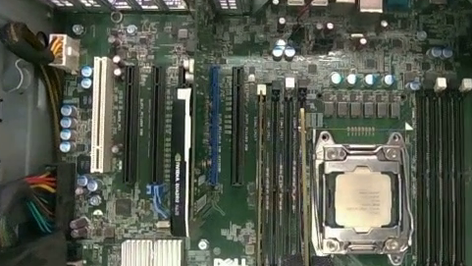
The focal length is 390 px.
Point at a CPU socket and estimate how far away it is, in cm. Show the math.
Position in the image: (360, 183)
Opposite edges: (361, 253), (364, 144)
Size in pixels = sqrt((364 - 361)^2 + (253 - 144)^2) = 109 px
Actual size ≈ 8.3 cm
Depth = focal length * actual size / size in pixels = 390 * 8.3 / 109 = 29.7 cm
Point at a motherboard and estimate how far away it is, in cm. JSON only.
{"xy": [240, 147], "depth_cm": 29.8}
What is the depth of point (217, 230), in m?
0.297
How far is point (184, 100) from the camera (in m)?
0.232
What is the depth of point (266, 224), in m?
0.297
